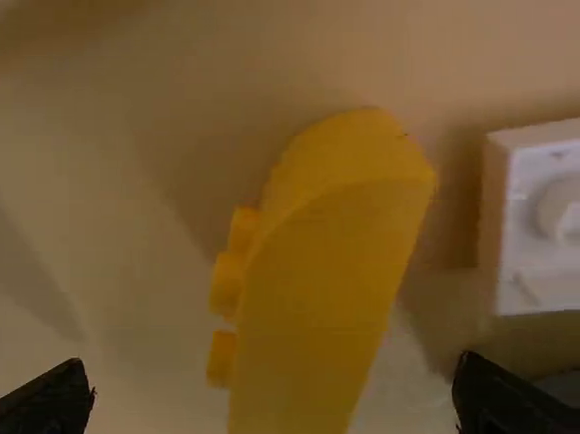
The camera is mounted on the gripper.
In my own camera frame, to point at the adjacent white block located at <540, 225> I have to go up.
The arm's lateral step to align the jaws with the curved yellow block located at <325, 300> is 7 millimeters right.
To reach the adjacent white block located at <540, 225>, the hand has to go right.
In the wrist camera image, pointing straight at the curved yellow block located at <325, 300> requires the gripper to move up.
